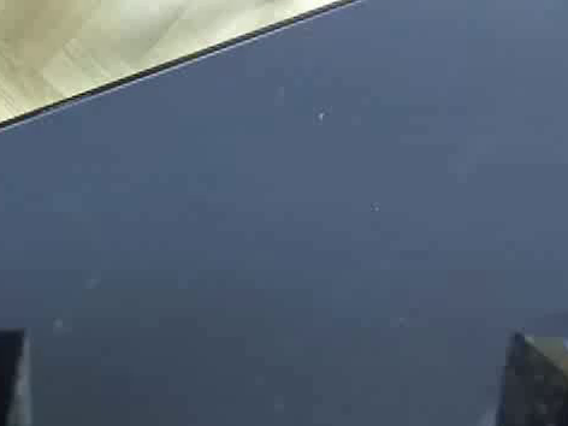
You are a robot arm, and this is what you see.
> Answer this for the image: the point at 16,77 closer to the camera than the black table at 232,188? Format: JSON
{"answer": false}
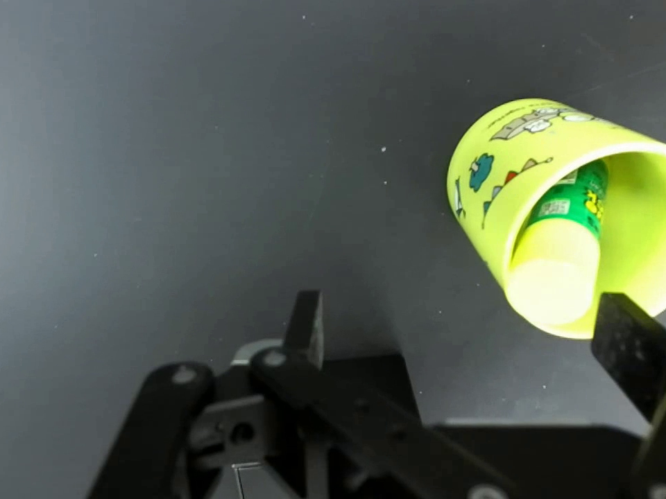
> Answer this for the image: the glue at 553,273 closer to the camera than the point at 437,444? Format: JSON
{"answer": false}
